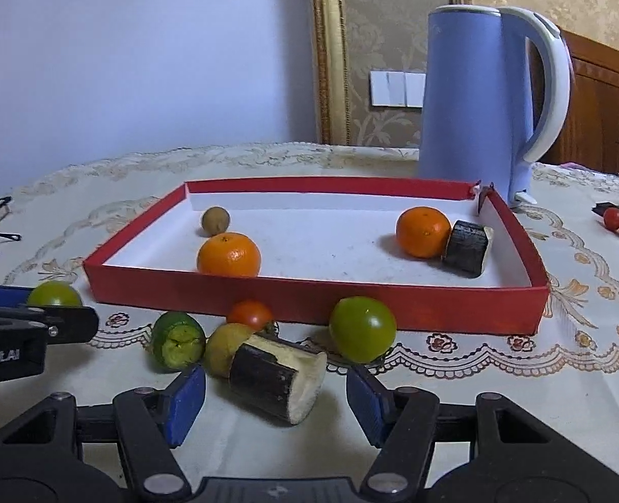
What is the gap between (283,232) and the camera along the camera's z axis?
318 millimetres

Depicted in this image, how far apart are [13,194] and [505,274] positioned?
2.551 ft

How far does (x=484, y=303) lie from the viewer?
7.32 inches

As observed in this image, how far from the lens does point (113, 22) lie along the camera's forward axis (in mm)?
756

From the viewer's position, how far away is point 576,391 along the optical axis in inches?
5.92

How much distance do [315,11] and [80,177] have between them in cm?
57.2

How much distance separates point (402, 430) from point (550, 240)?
1.010 feet

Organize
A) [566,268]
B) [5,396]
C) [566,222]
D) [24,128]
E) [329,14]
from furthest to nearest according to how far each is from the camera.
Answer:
[24,128], [329,14], [566,222], [566,268], [5,396]

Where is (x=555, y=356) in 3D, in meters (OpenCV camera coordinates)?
(0.138, 0.055, 0.174)

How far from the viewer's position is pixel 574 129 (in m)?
0.77

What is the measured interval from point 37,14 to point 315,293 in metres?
1.14

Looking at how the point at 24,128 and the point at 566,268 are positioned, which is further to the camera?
the point at 24,128

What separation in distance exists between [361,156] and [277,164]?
0.13m

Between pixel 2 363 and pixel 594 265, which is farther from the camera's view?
pixel 594 265

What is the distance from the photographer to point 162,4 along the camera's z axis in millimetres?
747

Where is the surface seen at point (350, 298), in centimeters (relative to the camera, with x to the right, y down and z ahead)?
(2.0, 2.2, 18.2)

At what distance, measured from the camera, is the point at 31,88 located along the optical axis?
812mm

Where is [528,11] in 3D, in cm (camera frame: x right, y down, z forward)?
(21.8, -23.6, 27.1)

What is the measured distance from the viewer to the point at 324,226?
0.32 m

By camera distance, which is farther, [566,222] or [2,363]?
[566,222]

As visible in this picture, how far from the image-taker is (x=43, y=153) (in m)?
0.90

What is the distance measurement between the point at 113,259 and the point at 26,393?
0.12 meters

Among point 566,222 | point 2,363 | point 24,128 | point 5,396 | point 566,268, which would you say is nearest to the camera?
point 2,363
